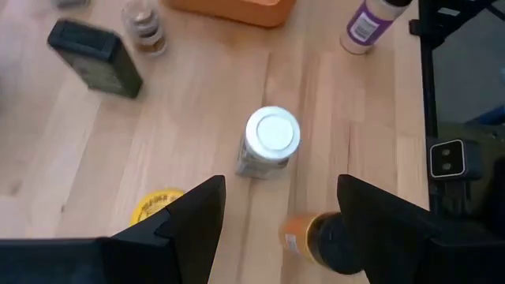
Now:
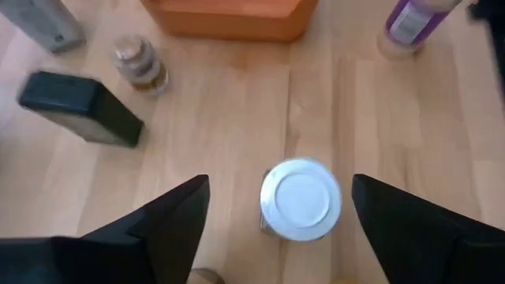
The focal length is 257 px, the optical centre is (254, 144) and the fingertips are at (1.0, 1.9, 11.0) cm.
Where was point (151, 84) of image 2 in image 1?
[152, 46]
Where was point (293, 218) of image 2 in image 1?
[268, 144]
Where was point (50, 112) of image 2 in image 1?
[72, 56]
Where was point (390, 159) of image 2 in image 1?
[339, 130]
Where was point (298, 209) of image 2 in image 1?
[271, 138]
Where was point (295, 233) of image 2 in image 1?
[268, 154]
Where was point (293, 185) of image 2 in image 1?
[270, 124]
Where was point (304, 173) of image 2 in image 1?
[277, 115]
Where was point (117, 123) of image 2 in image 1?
[125, 74]
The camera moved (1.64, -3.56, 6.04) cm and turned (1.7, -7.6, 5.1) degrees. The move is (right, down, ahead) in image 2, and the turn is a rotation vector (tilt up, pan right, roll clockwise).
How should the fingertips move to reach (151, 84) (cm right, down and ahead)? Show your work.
Match in image 1: (152, 46)
Lens distortion: small
With the camera's turn undone = (152, 46) rotated by (-1.7, 7.6, -5.1) degrees = (183, 66)
Disparity in x = 183 - 151 = 32 px
Pixels from centre = 183 - 254 = -71 px
Depth = (focal length × move right - pixels from centre × move ahead) / disparity = (257 × 1.64 - (-71) × 6.04) / 32 = (421.48 - (-428.84)) / 32 = 850.32 / 32 = 26.6 cm
Right of the camera ≈ -10.8 cm
Down from the camera ≈ -6.3 cm
Offset = (right, down, depth) - fingertips = (-10.8, -6.3, 26.6) - (1.0, 1.9, 11.0) = (-11.8, -8.2, 15.6) cm
Would the fingertips close on that exact spot? no
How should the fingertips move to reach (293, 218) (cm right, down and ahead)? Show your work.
Match in image 1: (268, 144)
Lens distortion: small
With the camera's turn undone = (268, 144) rotated by (-1.7, 7.6, -5.1) degrees = (303, 149)
Disparity in y = 149 - 218 = -69 px
Pixels from centre = 149 - 144 = 5 px
Depth = (focal length × move down - pixels from centre × move ahead) / disparity = (257 × (-3.56) - 5 × 6.04) / (-69) = (-914.92 - 30.2) / (-69) = -945.12 / (-69) = 13.7 cm
Right of the camera = (x - centre x) × depth / focal length = (293 - 254) × 13.7 / 257 = 2.1 cm
Down from the camera = (y - centre y) × depth / focal length = (218 - 144) × 13.7 / 257 = 3.9 cm
Offset = (right, down, depth) - fingertips = (2.1, 3.9, 13.7) - (1.0, 1.9, 11.0) = (1.1, 2.0, 2.7) cm
Would the fingertips close on that exact spot? no
